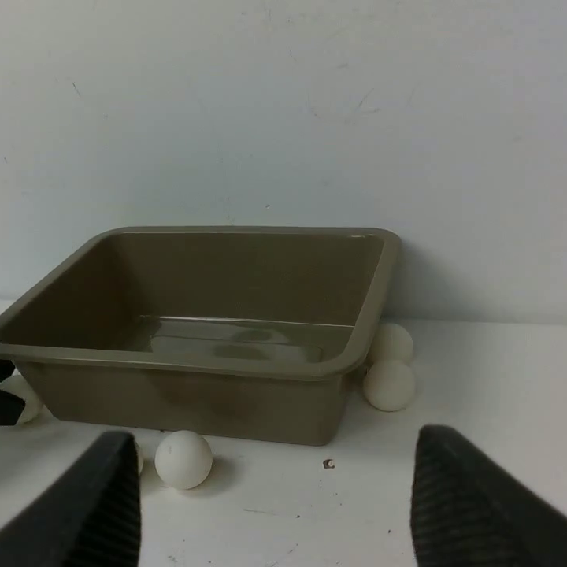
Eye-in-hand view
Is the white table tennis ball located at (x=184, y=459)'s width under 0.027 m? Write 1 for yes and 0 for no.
0

